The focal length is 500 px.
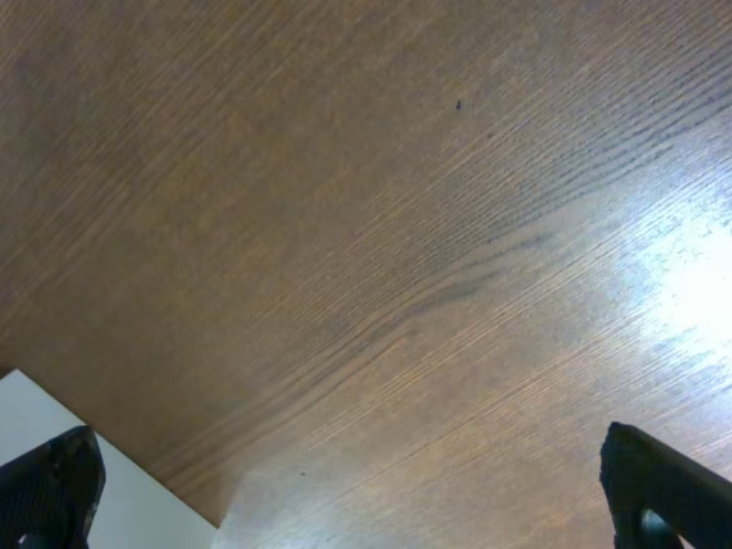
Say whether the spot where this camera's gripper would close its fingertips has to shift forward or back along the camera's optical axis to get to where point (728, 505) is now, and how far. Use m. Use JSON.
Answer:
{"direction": "back", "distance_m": 0.028}

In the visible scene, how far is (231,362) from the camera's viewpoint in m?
0.325

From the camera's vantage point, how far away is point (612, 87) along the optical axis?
0.866ft

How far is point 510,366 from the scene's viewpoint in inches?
12.54

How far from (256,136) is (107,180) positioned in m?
0.097

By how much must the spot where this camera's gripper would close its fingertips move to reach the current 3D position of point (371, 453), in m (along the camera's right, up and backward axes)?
(0.009, -0.090, -0.249)

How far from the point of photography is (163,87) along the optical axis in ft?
0.888

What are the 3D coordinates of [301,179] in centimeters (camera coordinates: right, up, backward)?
(-3.8, 5.5, -28.5)

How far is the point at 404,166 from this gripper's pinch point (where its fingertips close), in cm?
21.0

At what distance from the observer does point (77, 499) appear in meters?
0.087

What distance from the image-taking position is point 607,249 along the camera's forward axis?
292mm

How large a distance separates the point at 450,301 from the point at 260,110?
158mm

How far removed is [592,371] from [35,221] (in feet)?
1.190

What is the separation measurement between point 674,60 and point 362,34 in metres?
0.161

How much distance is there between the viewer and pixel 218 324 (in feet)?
1.038

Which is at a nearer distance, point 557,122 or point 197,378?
point 557,122

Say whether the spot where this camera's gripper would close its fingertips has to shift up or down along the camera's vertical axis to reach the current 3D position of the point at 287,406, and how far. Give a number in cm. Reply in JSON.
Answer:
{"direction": "down", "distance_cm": 5.5}

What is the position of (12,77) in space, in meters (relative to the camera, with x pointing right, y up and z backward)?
(-0.203, 0.114, -0.271)

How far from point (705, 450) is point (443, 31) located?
312mm

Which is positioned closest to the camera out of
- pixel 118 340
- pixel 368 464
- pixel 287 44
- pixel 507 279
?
pixel 287 44

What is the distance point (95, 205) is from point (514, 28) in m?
0.259

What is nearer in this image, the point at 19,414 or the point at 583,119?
the point at 583,119

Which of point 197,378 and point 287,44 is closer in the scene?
point 287,44

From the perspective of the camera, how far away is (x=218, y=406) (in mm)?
337

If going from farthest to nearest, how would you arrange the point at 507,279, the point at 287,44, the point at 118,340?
1. the point at 118,340
2. the point at 507,279
3. the point at 287,44

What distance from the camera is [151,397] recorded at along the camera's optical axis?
33.7 centimetres

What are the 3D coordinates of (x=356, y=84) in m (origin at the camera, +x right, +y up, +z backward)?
(-0.006, 0.103, -0.267)
